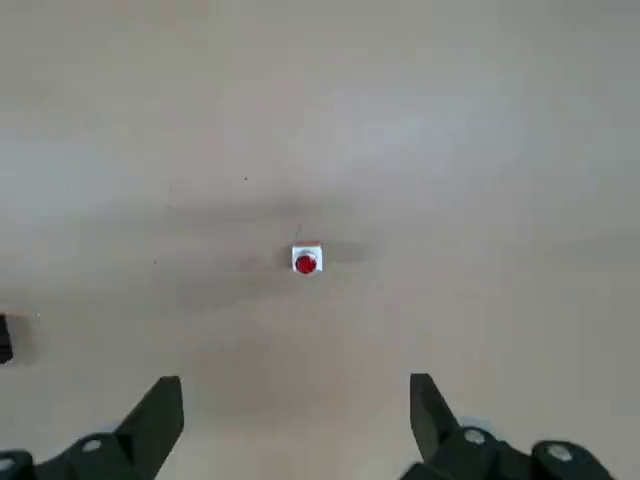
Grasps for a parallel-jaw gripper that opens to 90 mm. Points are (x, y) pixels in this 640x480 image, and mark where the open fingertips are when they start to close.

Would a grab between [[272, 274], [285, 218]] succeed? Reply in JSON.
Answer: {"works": false, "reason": "misses"}

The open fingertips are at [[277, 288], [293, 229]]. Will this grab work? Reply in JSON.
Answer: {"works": false, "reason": "slips"}

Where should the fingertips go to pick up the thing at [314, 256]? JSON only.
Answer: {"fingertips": [[287, 257], [329, 254]]}

